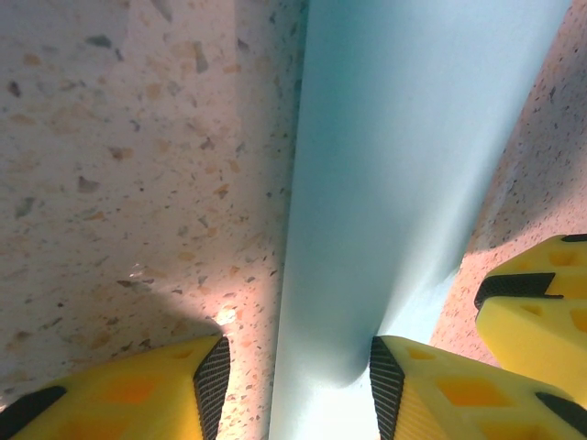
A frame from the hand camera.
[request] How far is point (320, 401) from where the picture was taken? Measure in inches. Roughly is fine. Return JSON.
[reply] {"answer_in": 4}
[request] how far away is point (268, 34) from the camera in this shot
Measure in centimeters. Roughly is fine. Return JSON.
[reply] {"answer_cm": 6}
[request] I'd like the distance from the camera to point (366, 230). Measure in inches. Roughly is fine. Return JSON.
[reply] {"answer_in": 3}
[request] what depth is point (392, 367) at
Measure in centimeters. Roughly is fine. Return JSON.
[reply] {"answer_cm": 7}
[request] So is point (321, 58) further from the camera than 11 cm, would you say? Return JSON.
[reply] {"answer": false}
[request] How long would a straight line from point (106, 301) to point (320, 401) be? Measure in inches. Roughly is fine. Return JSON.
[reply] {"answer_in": 3}
